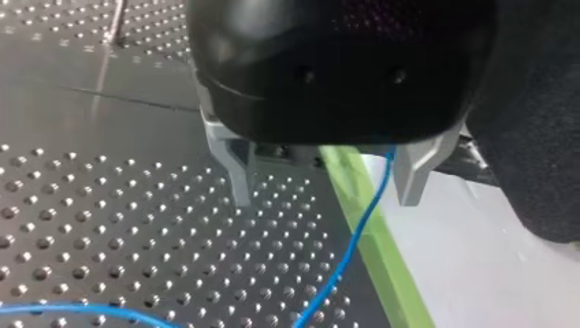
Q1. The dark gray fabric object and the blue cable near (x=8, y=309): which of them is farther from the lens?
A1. The dark gray fabric object.

